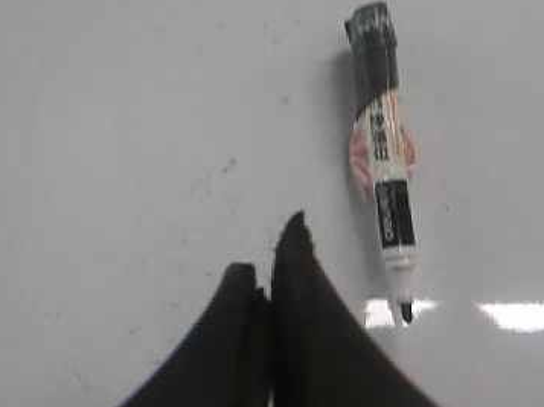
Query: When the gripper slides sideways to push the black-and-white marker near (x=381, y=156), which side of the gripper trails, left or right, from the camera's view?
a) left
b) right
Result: a) left
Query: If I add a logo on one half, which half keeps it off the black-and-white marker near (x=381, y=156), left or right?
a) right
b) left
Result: b) left
